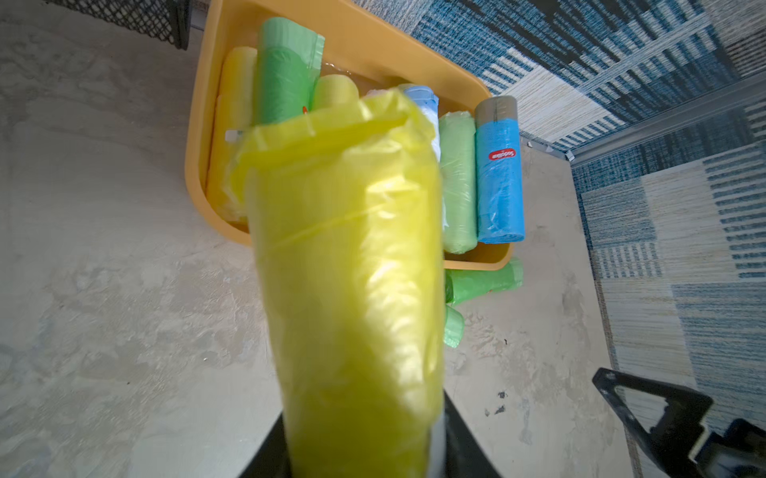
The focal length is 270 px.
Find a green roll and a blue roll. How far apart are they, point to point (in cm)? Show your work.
Green roll: at (456, 123), depth ≈ 29.3 cm
Blue roll: at (498, 145), depth ≈ 27.4 cm
Difference across the image ≈ 4.7 cm
Depth difference = 29.3 − 27.4 = 1.9 cm
Straight-line distance = √(difference across the image² + depth difference²) = √(4.7² + 1.9²) = 5.1 cm
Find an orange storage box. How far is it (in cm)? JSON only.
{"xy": [368, 48], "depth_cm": 30.8}
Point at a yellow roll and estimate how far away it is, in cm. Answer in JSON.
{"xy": [235, 116], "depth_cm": 21.5}
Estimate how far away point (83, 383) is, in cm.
17.9
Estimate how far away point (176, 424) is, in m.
0.198
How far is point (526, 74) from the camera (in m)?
0.406
